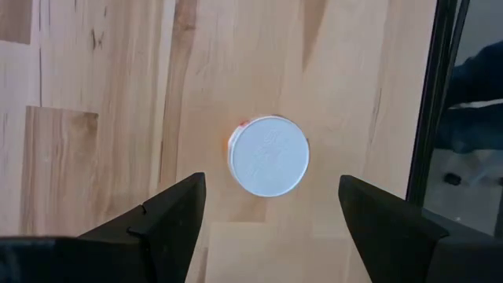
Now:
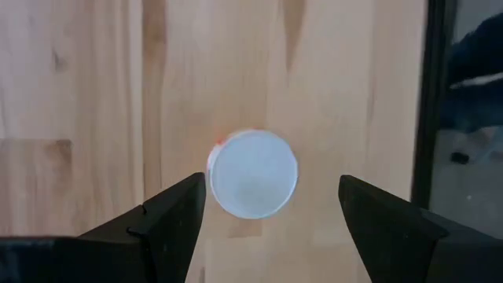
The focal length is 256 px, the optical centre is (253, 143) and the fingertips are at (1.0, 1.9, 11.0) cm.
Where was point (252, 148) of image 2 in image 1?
[271, 132]
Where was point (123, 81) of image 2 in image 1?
[152, 63]
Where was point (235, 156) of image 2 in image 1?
[255, 137]
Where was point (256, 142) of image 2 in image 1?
[275, 127]
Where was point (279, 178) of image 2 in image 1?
[292, 162]
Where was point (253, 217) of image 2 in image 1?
[266, 196]
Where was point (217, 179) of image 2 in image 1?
[237, 157]
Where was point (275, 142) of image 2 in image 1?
[292, 129]
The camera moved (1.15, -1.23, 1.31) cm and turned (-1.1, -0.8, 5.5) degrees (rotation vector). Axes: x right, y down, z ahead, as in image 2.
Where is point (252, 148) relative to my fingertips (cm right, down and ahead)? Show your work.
Same point in image 1: (271, 132)
Lens distortion: small
With the camera's turn undone = (271, 132) rotated by (1.1, 0.8, -5.5) degrees = (273, 125)
Parallax in y = 125 - 148 = -23 px
Pixels from centre = 125 - 143 = -18 px
Depth = (focal length * move down - pixels from centre * move ahead) / parallax = (256 * (-1.23) - (-18) * 1.31) / (-23) = (-314.88 - (-23.58)) / (-23) = -291.3 / (-23) = 12.7 cm
Right of the camera = (x - centre x) * depth / focal length = (252 - 253) * 12.7 / 256 = 0.0 cm
Down from the camera = (y - centre y) * depth / focal length = (148 - 143) * 12.7 / 256 = 0.2 cm
From the fingertips = (right, down, depth) - fingertips = (0.0, 0.2, 12.7) - (1.0, 1.9, 11.0) = (-1.0, -1.7, 1.7) cm
Would the fingertips close on that exact spot? no
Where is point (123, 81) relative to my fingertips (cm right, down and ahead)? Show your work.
Same point in image 1: (152, 63)
Lens distortion: small
With the camera's turn undone = (152, 63) rotated by (1.1, 0.8, -5.5) degrees = (148, 68)
Parallax in x = 148 - 123 = 25 px
Pixels from centre = 148 - 253 = -105 px
Depth = (focal length * move right - pixels from centre * move ahead) / parallax = (256 * 1.15 - (-105) * 1.31) / 25 = (294.4 - (-137.55)) / 25 = 431.95 / 25 = 17.3 cm
Right of the camera = (x - centre x) * depth / focal length = (123 - 253) * 17.3 / 256 = -8.8 cm
Down from the camera = (y - centre y) * depth / focal length = (81 - 143) * 17.3 / 256 = -4.2 cm
From the fingertips = (right, down, depth) - fingertips = (-8.8, -4.2, 17.3) - (1.0, 1.9, 11.0) = (-9.8, -6.1, 6.3) cm
Would the fingertips close on that exact spot? no
